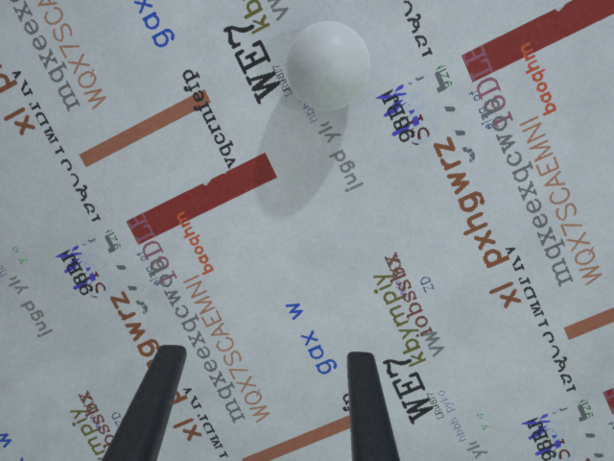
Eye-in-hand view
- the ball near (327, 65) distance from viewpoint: 20.4 cm.
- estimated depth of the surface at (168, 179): 25.7 cm.
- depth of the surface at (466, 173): 24.7 cm.
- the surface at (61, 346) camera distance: 27.7 cm.
